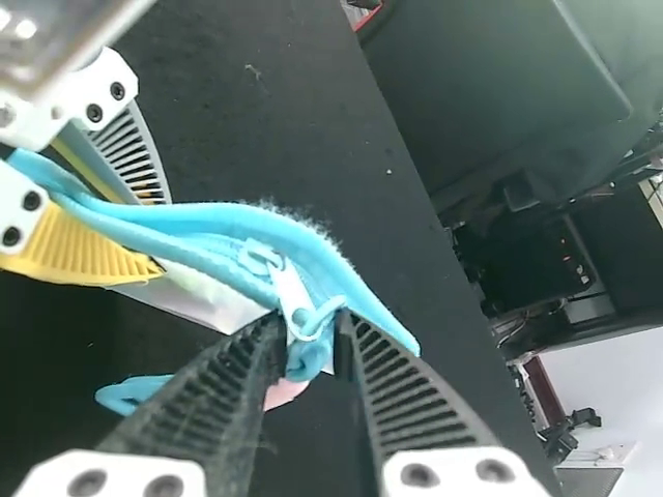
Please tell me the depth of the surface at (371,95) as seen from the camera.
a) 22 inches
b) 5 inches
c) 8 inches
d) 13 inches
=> a
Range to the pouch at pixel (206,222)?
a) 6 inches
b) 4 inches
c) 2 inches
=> a
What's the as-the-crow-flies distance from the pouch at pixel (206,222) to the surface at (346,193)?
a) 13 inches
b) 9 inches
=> a
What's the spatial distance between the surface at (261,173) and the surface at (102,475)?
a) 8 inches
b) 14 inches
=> b
